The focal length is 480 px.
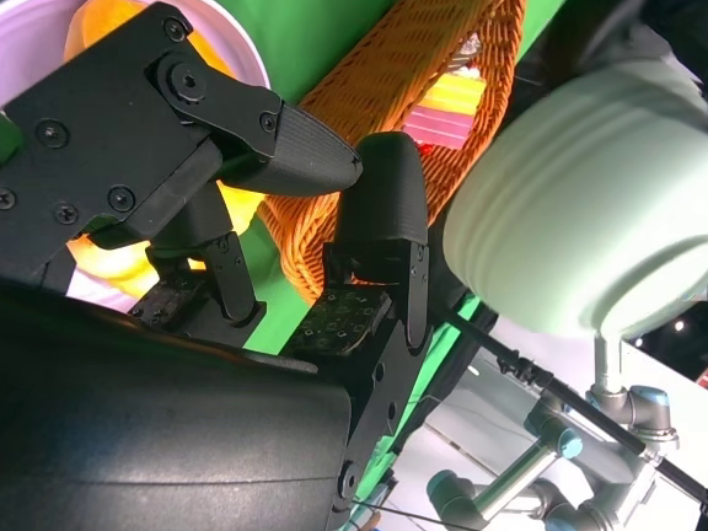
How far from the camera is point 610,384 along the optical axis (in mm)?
1573

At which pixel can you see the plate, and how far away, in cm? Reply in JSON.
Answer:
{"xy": [250, 59], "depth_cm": 27.7}

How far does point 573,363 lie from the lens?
6.249ft

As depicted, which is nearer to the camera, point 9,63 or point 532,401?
point 9,63

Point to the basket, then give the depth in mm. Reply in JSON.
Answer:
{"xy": [391, 65], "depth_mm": 339}

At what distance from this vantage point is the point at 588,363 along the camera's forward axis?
189.2 cm

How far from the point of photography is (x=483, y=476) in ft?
5.970

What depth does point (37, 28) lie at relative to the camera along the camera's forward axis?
0.194 meters

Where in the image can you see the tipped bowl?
(600, 205)

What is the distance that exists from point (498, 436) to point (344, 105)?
1.759m

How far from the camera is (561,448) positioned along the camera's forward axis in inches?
53.18

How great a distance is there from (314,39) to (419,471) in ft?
5.953

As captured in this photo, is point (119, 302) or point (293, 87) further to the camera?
point (293, 87)

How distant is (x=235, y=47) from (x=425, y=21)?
0.152 meters

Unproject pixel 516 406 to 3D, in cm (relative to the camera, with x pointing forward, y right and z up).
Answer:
(165.8, 57.3, -49.5)

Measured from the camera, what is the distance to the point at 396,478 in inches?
70.23

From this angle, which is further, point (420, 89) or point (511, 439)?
point (511, 439)

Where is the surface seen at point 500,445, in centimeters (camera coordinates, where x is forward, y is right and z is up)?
(180.9, 56.4, -69.2)

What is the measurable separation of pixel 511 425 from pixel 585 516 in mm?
354

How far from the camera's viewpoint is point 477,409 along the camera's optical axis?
1.791 m
